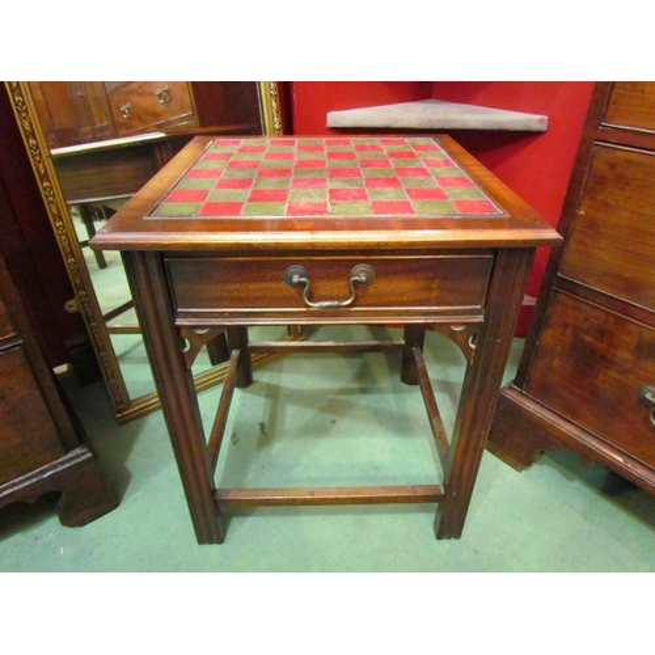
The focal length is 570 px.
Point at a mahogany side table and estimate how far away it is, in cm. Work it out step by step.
Pixel: (328, 274)
Endpoints: (92, 243), (524, 286)
Apparent span = √((524 − 92)² + (286 − 243)²) = 434 px
Actual span ≈ 46.6 cm
Depth = focal length × actual span ÷ apparent span = 570 × 46.6 ÷ 434 = 61.2 cm
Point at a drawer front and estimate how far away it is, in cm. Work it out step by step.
Pixel: (329, 286)
Endpoints: (172, 286), (486, 283)
Apparent span = √((486 − 172)² + (286 − 283)²) = 314 px
Actual span ≈ 33.1 cm
Depth = focal length × actual span ÷ apparent span = 570 × 33.1 ÷ 314 = 60.1 cm
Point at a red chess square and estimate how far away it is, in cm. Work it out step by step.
Pixel: (220, 210)
Endpoints: (198, 212), (240, 208)
Apparent span = √((240 − 198)² + (212 − 208)²) = 42 px
Actual span ≈ 4.4 cm
Depth = focal length × actual span ÷ apparent span = 570 × 4.4 ÷ 42 = 59.7 cm
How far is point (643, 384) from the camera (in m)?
0.726
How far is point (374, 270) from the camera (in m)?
0.593
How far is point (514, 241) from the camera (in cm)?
56.1
